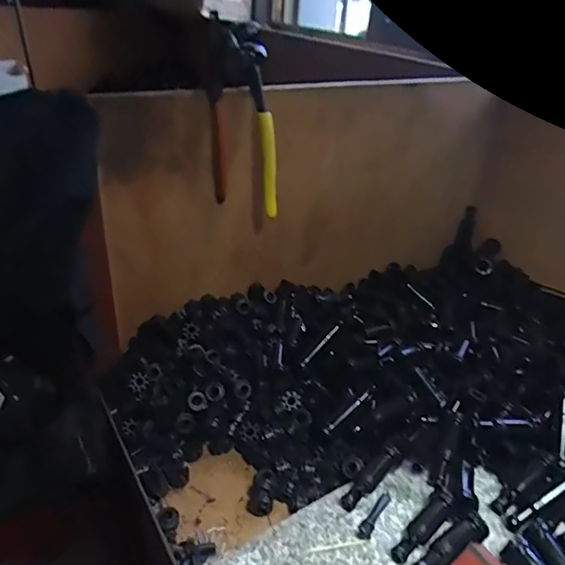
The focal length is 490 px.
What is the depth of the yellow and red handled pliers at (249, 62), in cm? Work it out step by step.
Opposite edges: (258, 27), (264, 212)
True size across the line of sight ≈ 17.8 cm
Apparent size = √((264 - 258)² + (212 - 27)²) = 185 px
Distance from the camera = focal length × true size / apparent size = 490 × 17.8 / 185 = 47.1 cm
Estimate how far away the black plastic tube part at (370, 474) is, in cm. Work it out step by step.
Opposite edges: (396, 448), (342, 507)
True size across the line of sight ≈ 6.8 cm
Apparent size = √((396 - 342)² + (507 - 448)²) = 80 px
Distance from the camera = focal length × true size / apparent size = 490 × 6.8 / 80 = 41.6 cm
